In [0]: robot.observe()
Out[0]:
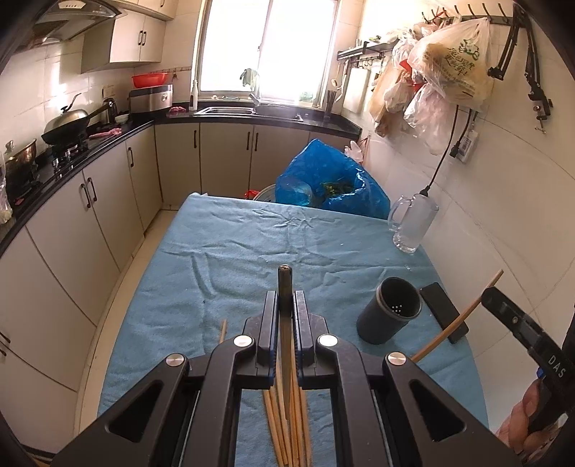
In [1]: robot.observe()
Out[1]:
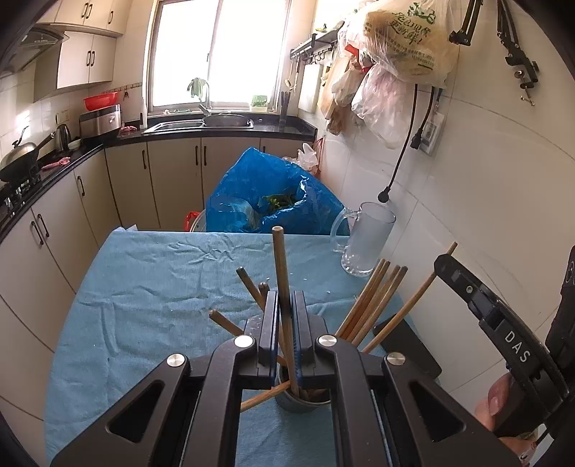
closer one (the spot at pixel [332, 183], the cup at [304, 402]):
the cup at [304, 402]
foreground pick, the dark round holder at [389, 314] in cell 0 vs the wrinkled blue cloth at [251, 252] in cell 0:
the dark round holder
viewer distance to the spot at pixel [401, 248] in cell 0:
22 inches
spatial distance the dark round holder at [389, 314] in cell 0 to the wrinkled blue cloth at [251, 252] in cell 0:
12 inches
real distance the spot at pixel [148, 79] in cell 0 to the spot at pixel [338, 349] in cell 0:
79 inches
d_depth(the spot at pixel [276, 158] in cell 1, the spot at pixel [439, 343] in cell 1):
12 inches
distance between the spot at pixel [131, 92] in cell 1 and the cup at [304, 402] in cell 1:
86 inches
